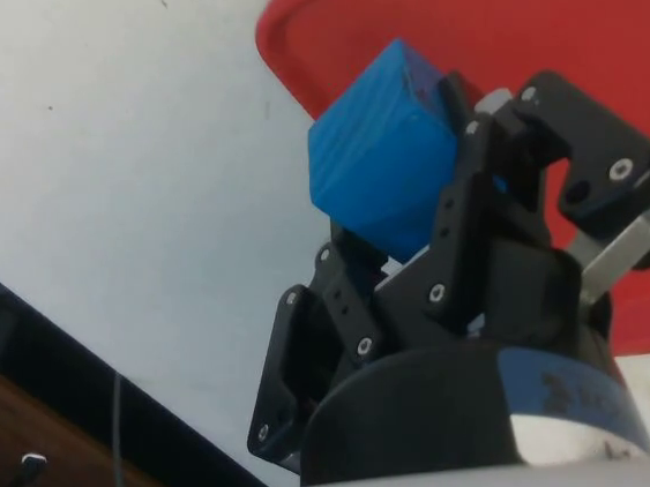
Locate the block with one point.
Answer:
(385, 160)

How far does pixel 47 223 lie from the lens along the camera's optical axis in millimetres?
521

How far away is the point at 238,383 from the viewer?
66.6 cm

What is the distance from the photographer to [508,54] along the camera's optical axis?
1.246ft

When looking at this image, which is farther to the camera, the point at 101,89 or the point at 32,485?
the point at 32,485

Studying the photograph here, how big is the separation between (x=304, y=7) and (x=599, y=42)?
0.15 meters

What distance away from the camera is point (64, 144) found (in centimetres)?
46.2

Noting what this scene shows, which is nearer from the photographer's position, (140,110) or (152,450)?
(140,110)

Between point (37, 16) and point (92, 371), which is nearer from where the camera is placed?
point (37, 16)

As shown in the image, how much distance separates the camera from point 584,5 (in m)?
0.36

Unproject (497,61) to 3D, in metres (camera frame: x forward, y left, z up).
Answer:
(0.383, -0.093, 0.098)

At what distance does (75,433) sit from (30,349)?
0.15 metres

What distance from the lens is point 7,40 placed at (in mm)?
407

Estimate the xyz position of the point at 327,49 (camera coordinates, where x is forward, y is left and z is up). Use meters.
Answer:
(0.387, -0.001, 0.107)

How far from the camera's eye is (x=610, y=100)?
1.298 ft

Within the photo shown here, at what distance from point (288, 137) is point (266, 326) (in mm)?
206

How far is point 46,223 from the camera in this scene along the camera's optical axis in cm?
52.1

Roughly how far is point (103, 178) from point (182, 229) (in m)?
0.07
